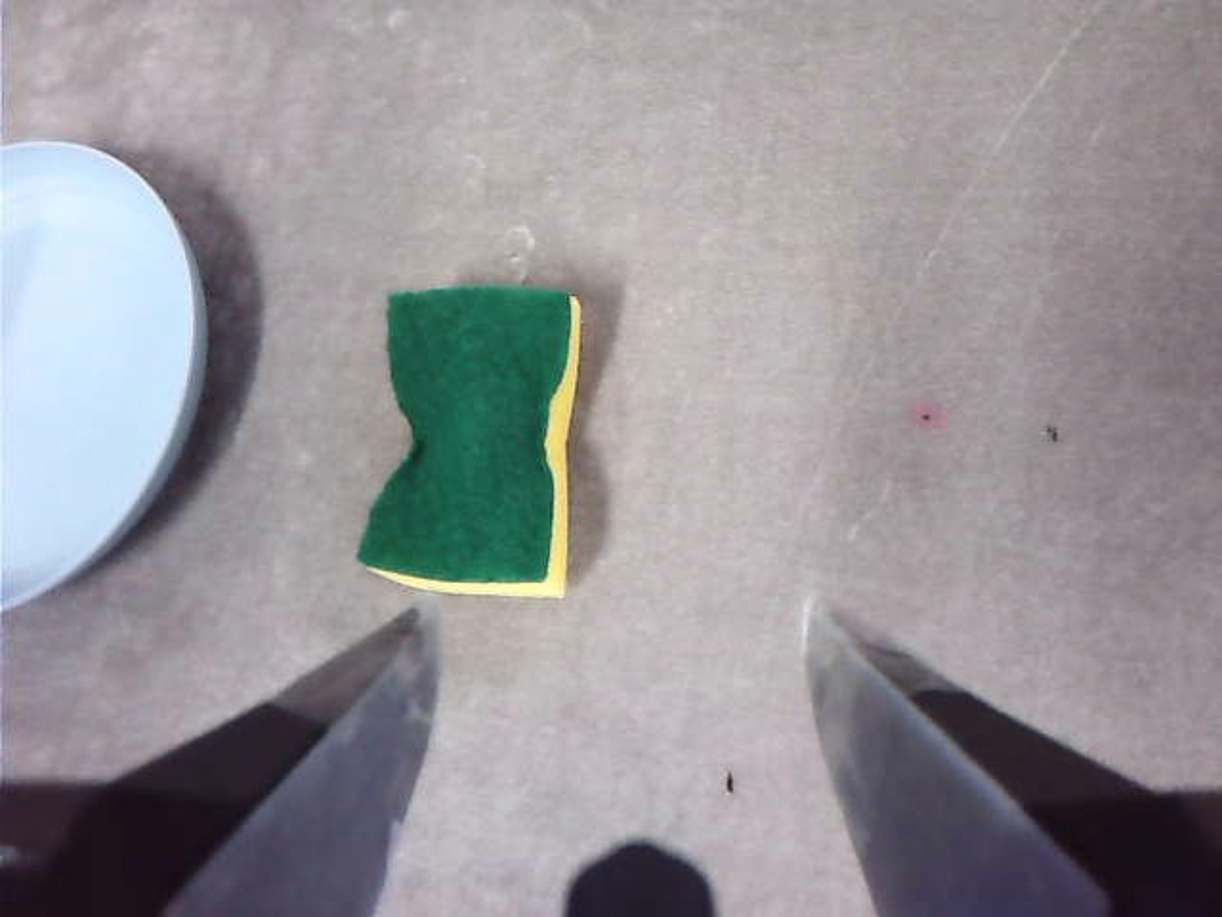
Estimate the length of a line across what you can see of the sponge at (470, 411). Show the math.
Physical span ≈ 10.2 cm
Edges: (461, 590), (478, 287)
Span in the image = √((478 − 461)² + (590 − 287)²) = 303 px
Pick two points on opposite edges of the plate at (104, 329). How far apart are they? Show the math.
Physical span ≈ 16.4 cm
Edges: (103, 153), (103, 553)
Span in the image = 553 − 153 = 400 px
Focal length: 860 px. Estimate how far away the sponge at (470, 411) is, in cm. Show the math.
Distance from the camera = focal length × physical span ÷ span in the image = 860 × 10.2 ÷ 303 = 29.0 cm
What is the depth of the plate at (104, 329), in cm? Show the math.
Distance from the camera = focal length × physical span ÷ span in the image = 860 × 16.4 ÷ 400 = 35.3 cm
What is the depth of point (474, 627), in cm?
30.5
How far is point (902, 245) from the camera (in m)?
0.296
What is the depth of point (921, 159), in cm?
30.1
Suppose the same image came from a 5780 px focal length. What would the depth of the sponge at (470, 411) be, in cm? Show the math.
Distance from the camera = focal length × physical span ÷ span in the image = 5780 × 10.2 ÷ 303 = 194.6 cm
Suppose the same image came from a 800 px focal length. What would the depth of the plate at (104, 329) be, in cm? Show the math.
Distance from the camera = focal length × physical span ÷ span in the image = 800 × 16.4 ÷ 400 = 32.8 cm
